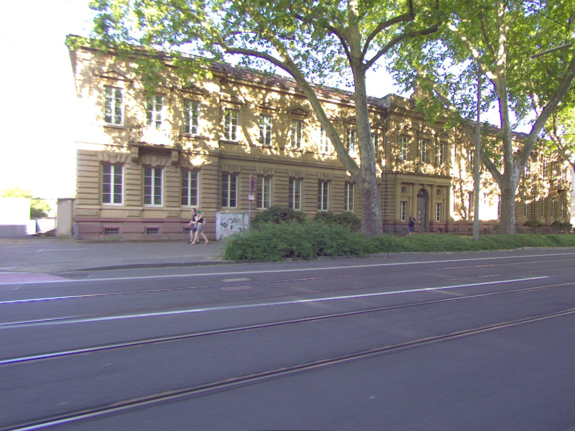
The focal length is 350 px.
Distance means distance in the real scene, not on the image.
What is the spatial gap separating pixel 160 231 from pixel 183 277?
45.9ft

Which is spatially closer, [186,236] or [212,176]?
[186,236]

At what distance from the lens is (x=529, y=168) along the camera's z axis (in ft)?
133

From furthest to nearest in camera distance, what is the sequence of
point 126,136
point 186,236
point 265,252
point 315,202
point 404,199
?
point 404,199 → point 315,202 → point 126,136 → point 186,236 → point 265,252

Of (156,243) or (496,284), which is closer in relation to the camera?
(496,284)

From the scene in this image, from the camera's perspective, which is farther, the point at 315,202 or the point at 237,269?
the point at 315,202

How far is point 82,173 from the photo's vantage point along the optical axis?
19442 millimetres

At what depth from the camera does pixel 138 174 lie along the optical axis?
20.7m

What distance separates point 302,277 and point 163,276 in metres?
3.30

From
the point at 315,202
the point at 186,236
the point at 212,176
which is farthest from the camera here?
the point at 315,202

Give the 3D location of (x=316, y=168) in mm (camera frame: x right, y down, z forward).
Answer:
(2217, -3441, 26893)

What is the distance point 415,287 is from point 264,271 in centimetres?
383

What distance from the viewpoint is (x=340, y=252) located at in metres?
13.9

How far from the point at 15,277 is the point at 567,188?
2150 inches

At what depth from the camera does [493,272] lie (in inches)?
380

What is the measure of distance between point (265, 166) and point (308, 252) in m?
12.9

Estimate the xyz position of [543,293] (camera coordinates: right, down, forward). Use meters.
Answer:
(5.17, 1.51, 7.01)

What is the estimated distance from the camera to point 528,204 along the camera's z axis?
40.4 m

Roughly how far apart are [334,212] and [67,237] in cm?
1639

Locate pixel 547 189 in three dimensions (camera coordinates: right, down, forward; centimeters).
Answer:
(3082, -292, 4113)

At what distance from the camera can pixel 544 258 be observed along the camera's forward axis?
529 inches

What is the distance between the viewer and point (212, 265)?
34.4ft

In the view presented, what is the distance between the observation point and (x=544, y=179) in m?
41.2
